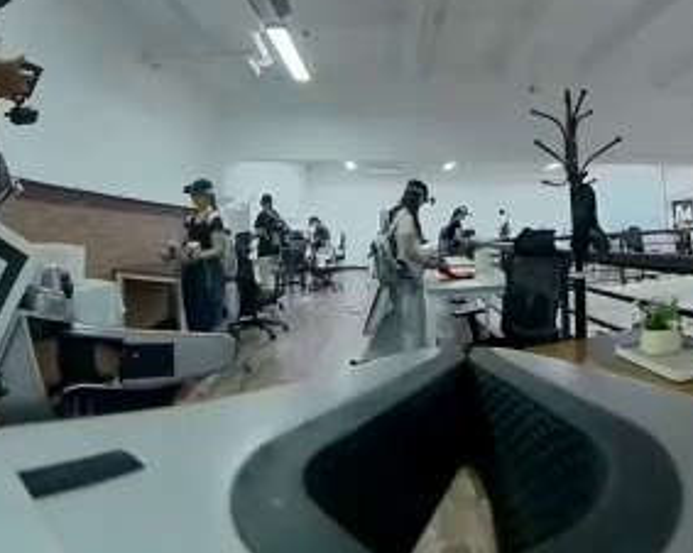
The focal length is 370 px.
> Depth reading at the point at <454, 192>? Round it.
Looks like 4.8 m.
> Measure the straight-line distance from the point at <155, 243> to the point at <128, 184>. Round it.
~0.8 m
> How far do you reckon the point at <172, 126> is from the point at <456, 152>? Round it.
Close to 3.6 m.
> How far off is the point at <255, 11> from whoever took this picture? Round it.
2.4 m or so.
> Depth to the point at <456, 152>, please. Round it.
It's roughly 4.6 m from the lens.
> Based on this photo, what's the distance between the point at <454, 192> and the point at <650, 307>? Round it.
Just about 4.1 m.
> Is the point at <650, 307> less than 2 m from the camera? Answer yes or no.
Yes.
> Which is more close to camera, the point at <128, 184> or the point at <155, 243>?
The closer one is the point at <128, 184>.
